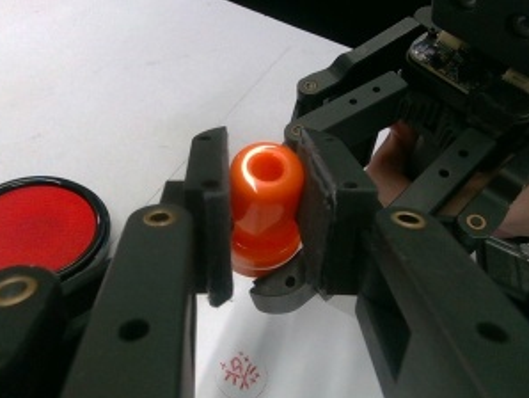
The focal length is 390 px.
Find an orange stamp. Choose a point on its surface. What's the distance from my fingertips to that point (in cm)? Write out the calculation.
Where the fingertips would meet: at (253, 182), depth ≈ 10.8 cm
Orange stamp: at (265, 206), depth ≈ 9.8 cm
Forward = object depth - fingertip depth = 9.8 - 10.8 = -1.0 cm
Right of the fingertips ≈ 0.3 cm
Down from the fingertips ≈ 0.7 cm
Straight-line distance = √(forward² + right² + down²) = √((-1.0)² + 0.3² + 0.7²) = 1.3 cm
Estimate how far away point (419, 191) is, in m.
0.12
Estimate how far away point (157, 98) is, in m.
0.30
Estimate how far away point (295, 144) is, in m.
0.14
